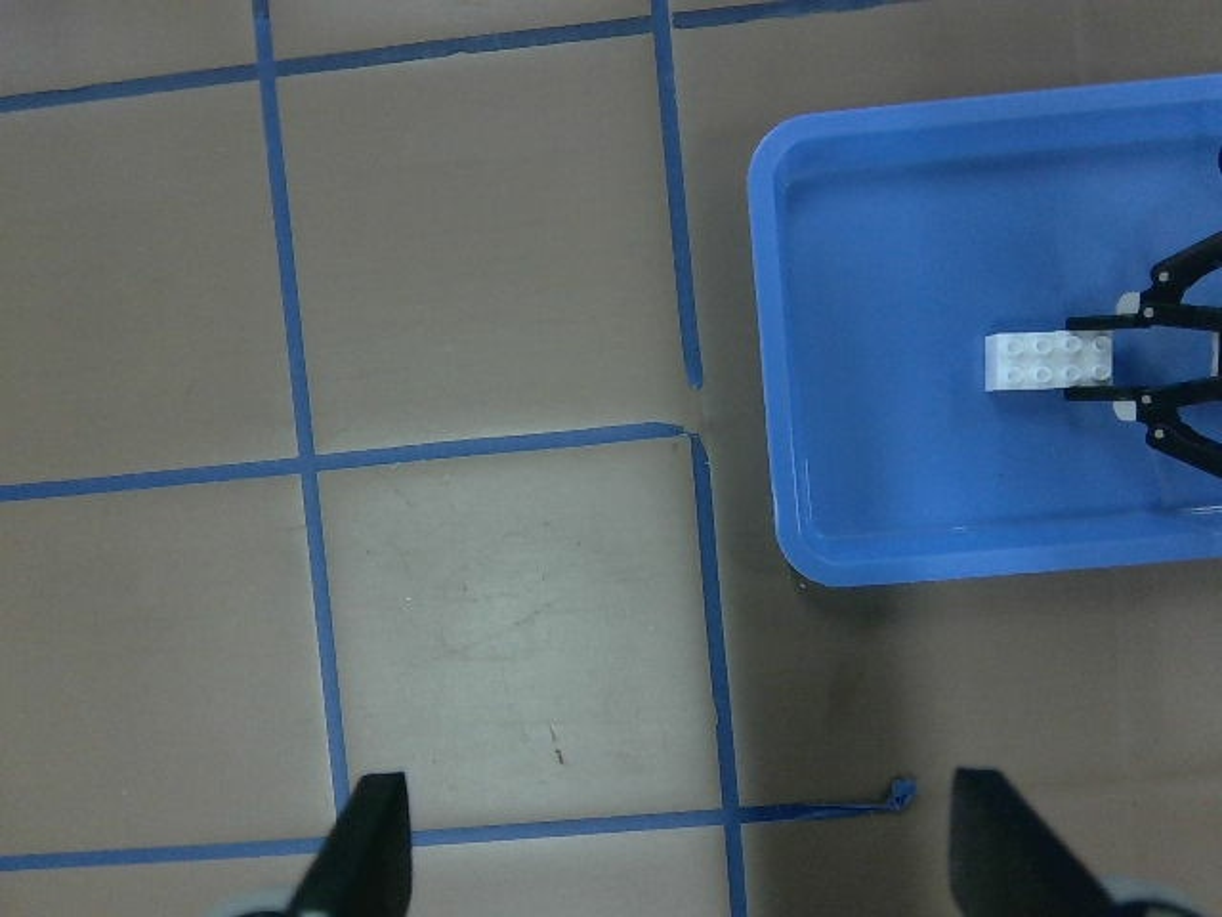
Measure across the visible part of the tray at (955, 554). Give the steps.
True size: about 26.3 cm
Edges: (981, 98), (1018, 573)
Size in the image = sqrt((1018 - 981)^2 + (573 - 98)^2) = 476 px
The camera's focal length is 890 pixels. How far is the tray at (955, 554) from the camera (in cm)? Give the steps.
Distance from the camera = focal length * true size / size in the image = 890 * 26.3 / 476 = 49.2 cm
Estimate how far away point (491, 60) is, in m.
0.531
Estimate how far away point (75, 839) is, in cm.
56.3
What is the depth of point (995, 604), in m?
0.528
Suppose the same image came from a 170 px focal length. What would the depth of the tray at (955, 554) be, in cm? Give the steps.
Distance from the camera = focal length * true size / size in the image = 170 * 26.3 / 476 = 9.4 cm
